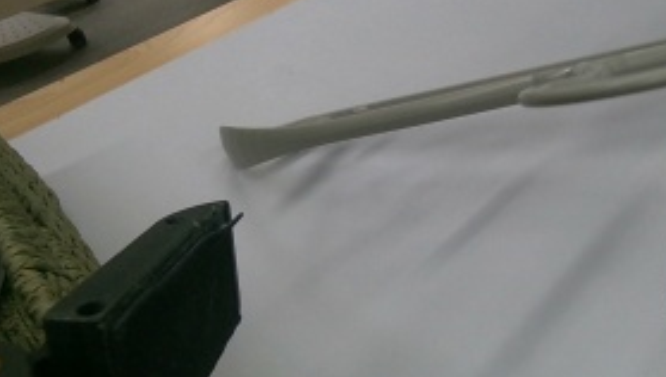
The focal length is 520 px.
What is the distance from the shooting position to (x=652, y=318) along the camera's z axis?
0.733 feet

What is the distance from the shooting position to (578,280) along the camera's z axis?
24.4cm

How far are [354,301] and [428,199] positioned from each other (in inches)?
3.11

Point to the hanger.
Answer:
(490, 94)

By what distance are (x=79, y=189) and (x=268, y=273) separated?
15.1 centimetres

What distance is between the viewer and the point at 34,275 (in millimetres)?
144

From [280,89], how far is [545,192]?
21.3 centimetres

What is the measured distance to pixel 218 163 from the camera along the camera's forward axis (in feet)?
1.153

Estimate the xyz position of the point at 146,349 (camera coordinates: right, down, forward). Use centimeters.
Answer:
(-2.4, 2.1, 7.1)

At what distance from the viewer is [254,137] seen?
31.2 centimetres

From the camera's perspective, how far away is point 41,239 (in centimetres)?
17.8

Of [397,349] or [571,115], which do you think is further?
[571,115]

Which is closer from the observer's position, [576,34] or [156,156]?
[156,156]

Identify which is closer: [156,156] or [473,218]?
[473,218]

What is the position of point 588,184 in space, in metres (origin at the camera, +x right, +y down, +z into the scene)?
(0.150, -0.002, 0.287)

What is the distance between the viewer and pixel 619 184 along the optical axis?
28.3 cm

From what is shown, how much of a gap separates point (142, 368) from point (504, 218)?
0.795 ft

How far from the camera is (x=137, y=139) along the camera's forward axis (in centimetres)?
38.0
